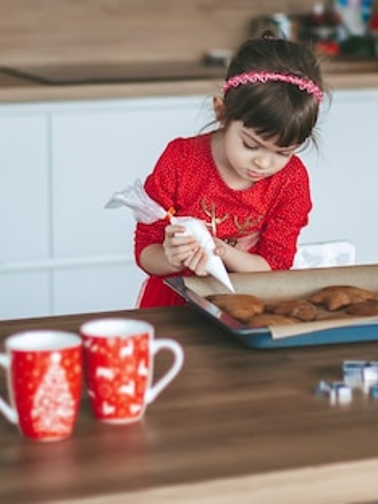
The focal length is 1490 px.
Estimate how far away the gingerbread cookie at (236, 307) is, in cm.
191.4
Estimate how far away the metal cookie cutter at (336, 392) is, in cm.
160.0
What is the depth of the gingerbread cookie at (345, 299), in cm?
198.0
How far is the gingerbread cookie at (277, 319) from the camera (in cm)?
184.5
